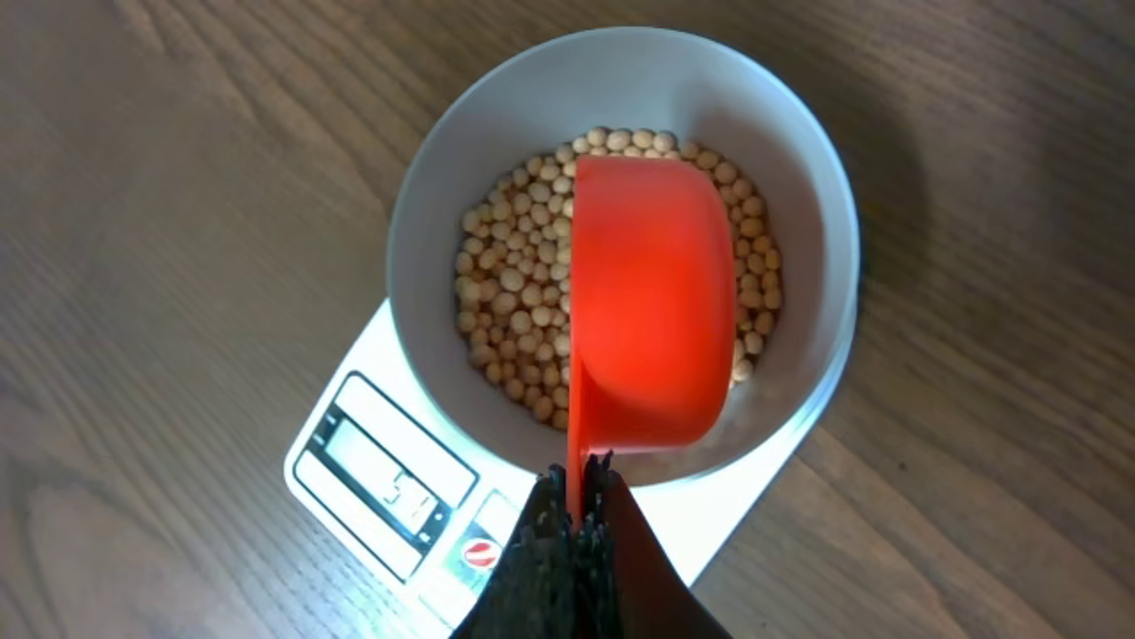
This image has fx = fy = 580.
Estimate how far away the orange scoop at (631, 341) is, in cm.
10.2
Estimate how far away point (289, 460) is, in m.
0.236
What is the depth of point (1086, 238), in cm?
19.4
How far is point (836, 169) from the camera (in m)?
0.133
